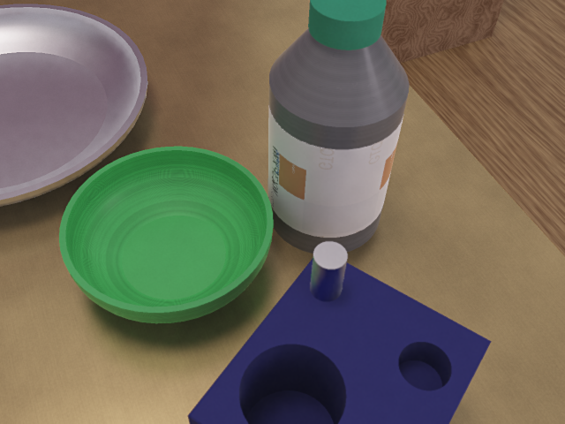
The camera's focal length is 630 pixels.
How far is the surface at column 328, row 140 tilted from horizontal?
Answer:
90 degrees.
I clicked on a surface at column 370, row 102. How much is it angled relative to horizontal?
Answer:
55 degrees.
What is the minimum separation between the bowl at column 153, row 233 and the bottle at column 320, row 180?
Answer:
0.4 cm.
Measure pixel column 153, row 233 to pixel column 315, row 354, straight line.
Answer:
13.1 cm.
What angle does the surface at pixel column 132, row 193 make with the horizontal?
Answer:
46 degrees.
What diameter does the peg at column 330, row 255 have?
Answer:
1.3 cm.
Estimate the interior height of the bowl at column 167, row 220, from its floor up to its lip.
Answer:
2.8 cm.
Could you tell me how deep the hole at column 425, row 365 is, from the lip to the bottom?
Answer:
1.5 cm.
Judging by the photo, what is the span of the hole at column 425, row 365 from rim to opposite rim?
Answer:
1.9 cm.
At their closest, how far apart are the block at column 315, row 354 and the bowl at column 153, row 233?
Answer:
2.6 cm.
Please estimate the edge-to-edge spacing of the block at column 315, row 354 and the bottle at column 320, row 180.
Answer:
3.6 cm.
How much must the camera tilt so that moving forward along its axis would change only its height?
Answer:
40 degrees.
